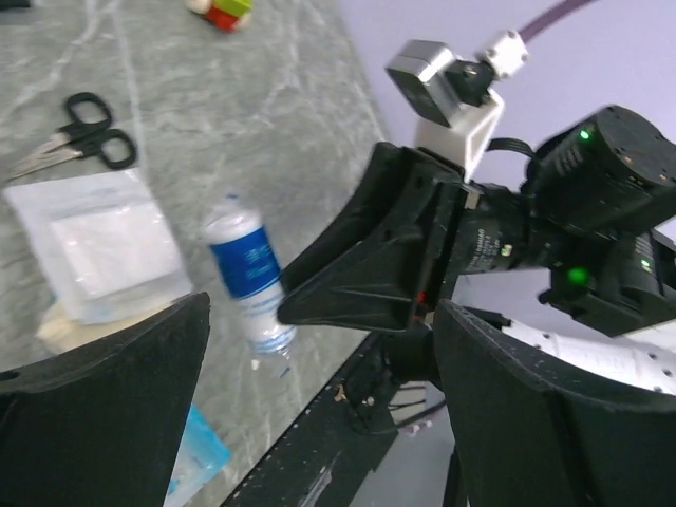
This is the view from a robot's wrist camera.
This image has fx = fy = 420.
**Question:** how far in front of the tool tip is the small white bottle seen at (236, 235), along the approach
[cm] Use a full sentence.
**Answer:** The approach depth from the fingertips to the small white bottle seen at (236, 235) is about 6.4 cm.

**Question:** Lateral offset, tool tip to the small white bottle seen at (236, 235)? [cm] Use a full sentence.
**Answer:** The arm's lateral step to align the jaws with the small white bottle seen at (236, 235) is 4.8 cm to the left.

